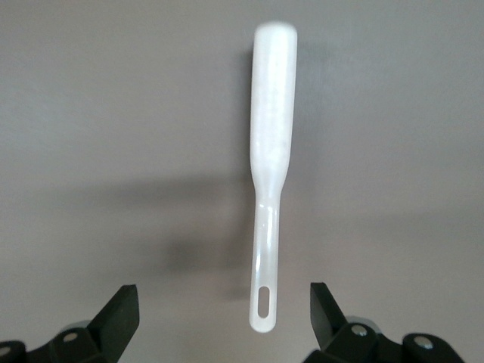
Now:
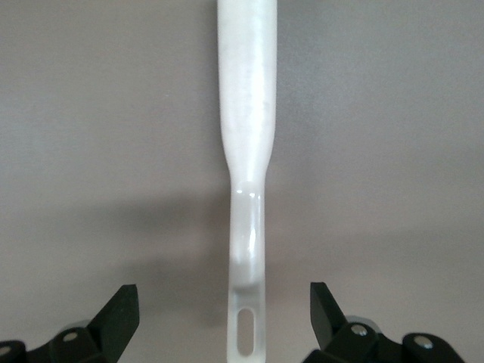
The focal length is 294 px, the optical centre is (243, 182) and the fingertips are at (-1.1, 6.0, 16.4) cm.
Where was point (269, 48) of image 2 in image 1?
[289, 102]
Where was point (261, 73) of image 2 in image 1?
[282, 121]
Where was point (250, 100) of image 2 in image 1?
[273, 140]
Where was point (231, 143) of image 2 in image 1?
[257, 169]
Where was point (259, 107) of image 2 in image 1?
[279, 145]
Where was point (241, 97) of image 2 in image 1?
[266, 138]
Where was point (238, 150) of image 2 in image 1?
[262, 175]
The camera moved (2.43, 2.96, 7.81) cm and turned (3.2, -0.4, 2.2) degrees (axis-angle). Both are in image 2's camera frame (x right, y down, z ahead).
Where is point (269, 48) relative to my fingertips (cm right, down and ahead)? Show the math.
In image 1: (289, 102)
Lens distortion: small
Without the rotation = (289, 102) rotated by (-3.2, 0.4, -2.2) degrees = (288, 118)
Parallax in y = 118 - 48 = 70 px
Pixels from centre = 118 - 182 = -64 px
Depth = (focal length * move down - pixels from centre * move ahead) / parallax = (294 * 2.96 - (-64) * 7.81) / 70 = (870.24 - (-499.84)) / 70 = 1370.08 / 70 = 19.6 cm
Right of the camera = (x - centre x) * depth / focal length = (269 - 243) * 19.6 / 294 = 1.7 cm
Down from the camera = (y - centre y) * depth / focal length = (48 - 182) * 19.6 / 294 = -8.9 cm
Offset = (right, down, depth) - fingertips = (1.7, -8.9, 19.6) - (-1.1, 6.0, 16.4) = (2.8, -14.9, 3.2) cm
Between the fingers? no
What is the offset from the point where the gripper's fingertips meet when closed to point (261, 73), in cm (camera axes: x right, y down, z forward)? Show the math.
In image 1: (282, 121)
Lens distortion: small
Without the rotation = (282, 121) rotated by (-3.2, 0.4, -2.2) degrees = (282, 136)
Parallax in y = 136 - 73 = 63 px
Pixels from centre = 136 - 182 = -46 px
Depth = (focal length * move down - pixels from centre * move ahead) / parallax = (294 * 2.96 - (-46) * 7.81) / 63 = (870.24 - (-359.26)) / 63 = 1229.5 / 63 = 19.5 cm
Right of the camera = (x - centre x) * depth / focal length = (261 - 243) * 19.5 / 294 = 1.2 cm
Down from the camera = (y - centre y) * depth / focal length = (73 - 182) * 19.5 / 294 = -7.2 cm
Offset = (right, down, depth) - fingertips = (1.2, -7.2, 19.5) - (-1.1, 6.0, 16.4) = (2.3, -13.2, 3.1) cm
Between the fingers? no
